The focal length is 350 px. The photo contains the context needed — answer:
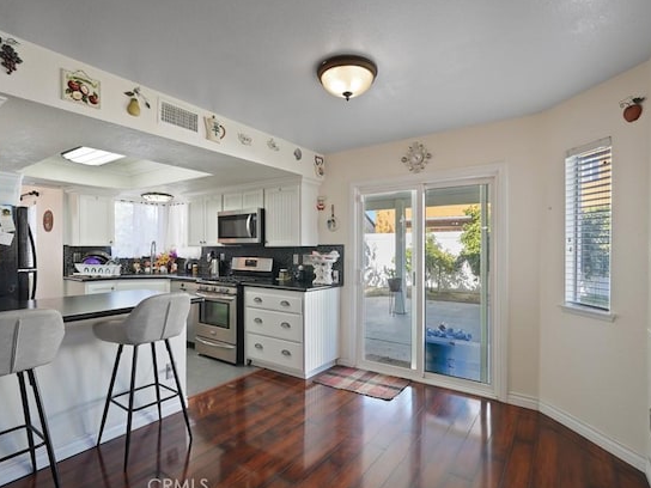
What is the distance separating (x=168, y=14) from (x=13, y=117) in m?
1.26

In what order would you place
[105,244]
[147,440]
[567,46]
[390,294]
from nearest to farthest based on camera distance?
[567,46] < [147,440] < [390,294] < [105,244]

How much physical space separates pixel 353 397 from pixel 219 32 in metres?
2.85

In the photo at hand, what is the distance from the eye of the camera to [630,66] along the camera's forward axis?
6.76 ft

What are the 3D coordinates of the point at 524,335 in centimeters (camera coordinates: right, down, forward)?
(165, 76, 287)

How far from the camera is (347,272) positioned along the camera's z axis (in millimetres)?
3890

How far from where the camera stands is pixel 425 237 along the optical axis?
136 inches

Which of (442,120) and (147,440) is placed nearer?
(147,440)

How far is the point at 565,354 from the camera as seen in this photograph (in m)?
2.56

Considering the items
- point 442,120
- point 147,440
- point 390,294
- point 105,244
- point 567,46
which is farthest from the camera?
point 105,244

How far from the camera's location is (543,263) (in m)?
2.75

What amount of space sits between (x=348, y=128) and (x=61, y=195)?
4331 mm

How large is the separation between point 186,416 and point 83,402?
25.8 inches

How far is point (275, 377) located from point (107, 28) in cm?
308

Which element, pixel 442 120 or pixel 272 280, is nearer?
pixel 442 120

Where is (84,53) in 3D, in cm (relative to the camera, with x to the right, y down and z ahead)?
(-132, -104, 192)

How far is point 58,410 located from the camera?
7.18 feet

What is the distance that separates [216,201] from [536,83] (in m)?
3.84

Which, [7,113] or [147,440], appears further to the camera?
[147,440]

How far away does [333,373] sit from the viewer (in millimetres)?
3654

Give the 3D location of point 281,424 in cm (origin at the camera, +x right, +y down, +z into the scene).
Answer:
(-32, 134, 261)

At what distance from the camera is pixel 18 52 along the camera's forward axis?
1.79m

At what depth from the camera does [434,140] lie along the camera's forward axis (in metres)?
3.32
